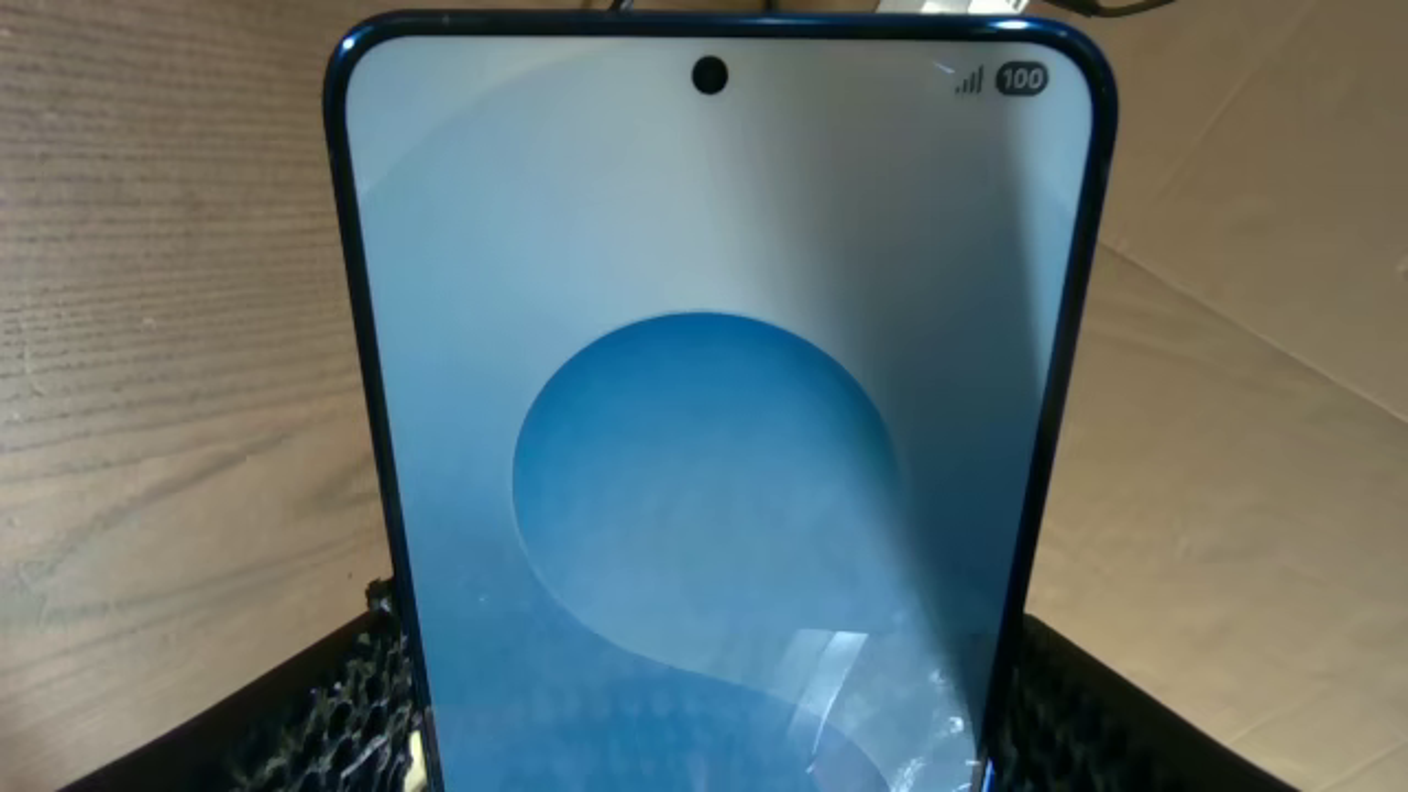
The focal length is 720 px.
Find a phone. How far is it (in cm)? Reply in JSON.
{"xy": [720, 227], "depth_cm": 6.7}
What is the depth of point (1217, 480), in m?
0.722
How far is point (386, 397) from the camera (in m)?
0.073
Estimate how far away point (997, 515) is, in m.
0.075
